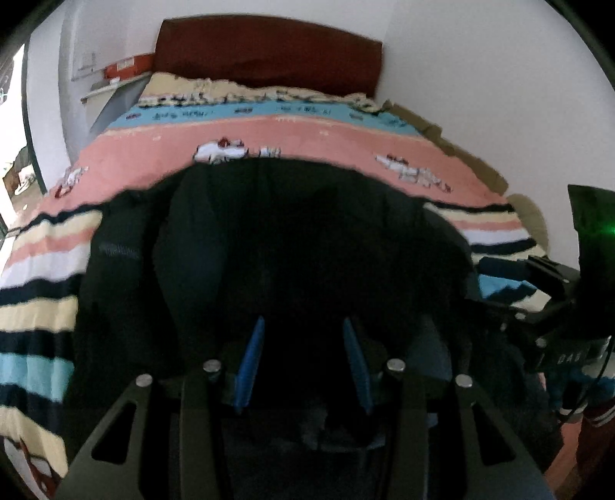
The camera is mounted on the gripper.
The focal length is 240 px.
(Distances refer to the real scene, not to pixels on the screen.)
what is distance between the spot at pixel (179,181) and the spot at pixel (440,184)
About 76.3cm
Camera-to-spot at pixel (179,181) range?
About 21.8cm
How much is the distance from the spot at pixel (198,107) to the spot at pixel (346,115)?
About 70.9cm
